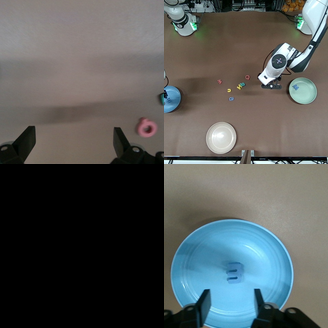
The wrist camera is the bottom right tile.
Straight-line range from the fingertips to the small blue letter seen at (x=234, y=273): 2.5 in.
